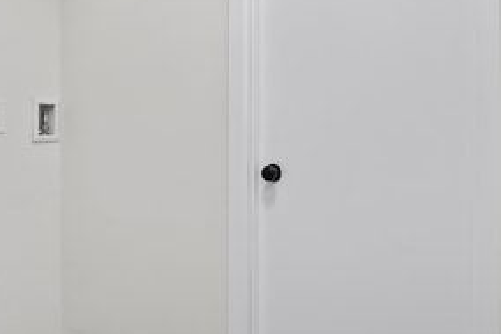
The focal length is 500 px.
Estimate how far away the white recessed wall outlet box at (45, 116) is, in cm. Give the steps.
Edge pixels: (46, 97), (46, 142)
Real size ≈ 19.6 cm
Size in the image = 142 - 97 = 45 px
Distance = focal length * real size / size in the image = 500 * 19.6 / 45 = 217.8 cm
